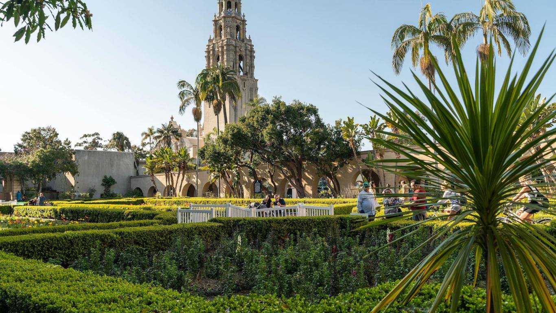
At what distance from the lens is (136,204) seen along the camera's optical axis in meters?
28.3

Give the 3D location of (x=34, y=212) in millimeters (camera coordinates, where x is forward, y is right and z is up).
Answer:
(18328, -10751, -2488)

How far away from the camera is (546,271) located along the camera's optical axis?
187cm

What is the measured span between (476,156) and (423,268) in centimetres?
64

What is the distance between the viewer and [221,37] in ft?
190

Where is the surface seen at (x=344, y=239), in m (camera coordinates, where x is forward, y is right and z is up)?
(8.19, 1.30, -1.63)

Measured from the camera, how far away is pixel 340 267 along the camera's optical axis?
17.5ft

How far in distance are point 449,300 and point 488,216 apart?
128 cm

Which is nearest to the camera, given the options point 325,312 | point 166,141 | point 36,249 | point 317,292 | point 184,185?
point 325,312

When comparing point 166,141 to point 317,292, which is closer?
point 317,292

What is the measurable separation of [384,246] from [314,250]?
4.00 m

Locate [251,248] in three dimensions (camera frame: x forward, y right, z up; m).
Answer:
(7.52, -0.48, -1.67)

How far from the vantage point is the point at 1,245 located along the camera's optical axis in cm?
675

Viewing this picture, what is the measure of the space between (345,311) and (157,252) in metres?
5.54

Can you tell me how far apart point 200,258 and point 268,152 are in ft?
78.8

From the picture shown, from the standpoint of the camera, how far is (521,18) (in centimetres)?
1895

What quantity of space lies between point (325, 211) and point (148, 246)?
496 cm

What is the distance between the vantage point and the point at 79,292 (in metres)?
3.97

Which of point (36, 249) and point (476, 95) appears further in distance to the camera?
point (36, 249)

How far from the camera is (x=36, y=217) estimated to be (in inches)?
702

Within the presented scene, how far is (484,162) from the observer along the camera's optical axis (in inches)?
76.0

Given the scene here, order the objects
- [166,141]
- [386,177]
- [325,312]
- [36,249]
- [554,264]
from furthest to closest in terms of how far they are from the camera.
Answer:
[166,141]
[386,177]
[36,249]
[325,312]
[554,264]
